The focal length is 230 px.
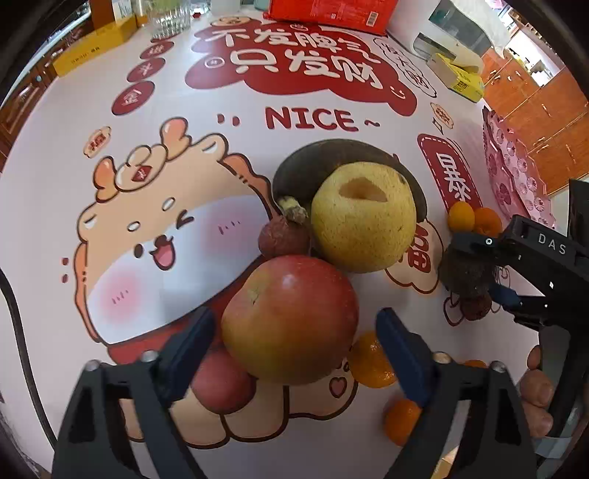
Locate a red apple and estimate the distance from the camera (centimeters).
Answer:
(290,320), 8.8 centimeters

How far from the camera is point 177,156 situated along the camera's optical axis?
155mm

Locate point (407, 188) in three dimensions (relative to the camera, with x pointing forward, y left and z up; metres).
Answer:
(0.119, -0.068, 0.037)

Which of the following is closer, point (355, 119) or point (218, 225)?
point (218, 225)

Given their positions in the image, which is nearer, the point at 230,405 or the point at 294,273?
the point at 294,273

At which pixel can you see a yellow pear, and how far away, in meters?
[363, 217], 0.110 meters

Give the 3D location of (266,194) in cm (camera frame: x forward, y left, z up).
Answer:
(16.2, 2.0, 4.0)

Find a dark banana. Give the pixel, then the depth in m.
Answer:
(324, 158), 0.146 m

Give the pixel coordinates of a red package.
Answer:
(331, 11)

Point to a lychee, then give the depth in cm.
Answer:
[283,235], 12.8 cm

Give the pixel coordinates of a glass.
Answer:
(169, 18)

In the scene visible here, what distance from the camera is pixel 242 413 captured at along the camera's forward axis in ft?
0.40

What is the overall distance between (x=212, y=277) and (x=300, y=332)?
0.08m

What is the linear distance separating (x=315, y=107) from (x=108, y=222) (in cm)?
21.8

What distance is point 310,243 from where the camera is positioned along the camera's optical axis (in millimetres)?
132

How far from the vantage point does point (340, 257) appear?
121mm

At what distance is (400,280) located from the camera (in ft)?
0.55

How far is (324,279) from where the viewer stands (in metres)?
0.10

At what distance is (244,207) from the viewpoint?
156mm

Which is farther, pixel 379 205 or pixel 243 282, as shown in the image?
pixel 243 282

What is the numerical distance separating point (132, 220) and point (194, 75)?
18.2 centimetres

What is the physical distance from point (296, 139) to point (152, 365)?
18.9cm

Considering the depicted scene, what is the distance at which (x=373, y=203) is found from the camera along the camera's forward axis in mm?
112
